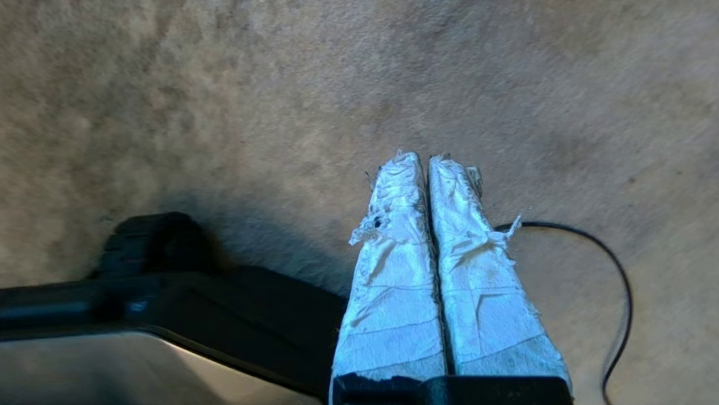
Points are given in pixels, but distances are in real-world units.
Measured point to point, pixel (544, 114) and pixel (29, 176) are six hundred forty-three millimetres apart.
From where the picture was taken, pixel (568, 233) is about five hundred thirty-one millimetres away.
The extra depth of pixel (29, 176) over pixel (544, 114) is one hundred fourteen millimetres.
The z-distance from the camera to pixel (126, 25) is four hundred eighty-six millimetres.
